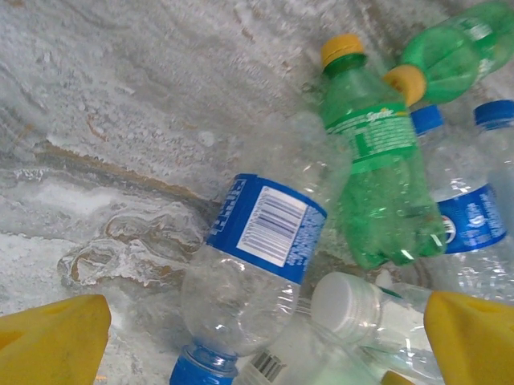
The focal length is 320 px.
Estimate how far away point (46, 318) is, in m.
0.07
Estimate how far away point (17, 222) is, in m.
0.15
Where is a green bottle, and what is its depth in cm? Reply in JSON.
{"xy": [373, 176], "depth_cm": 19.1}
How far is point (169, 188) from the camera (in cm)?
18.7
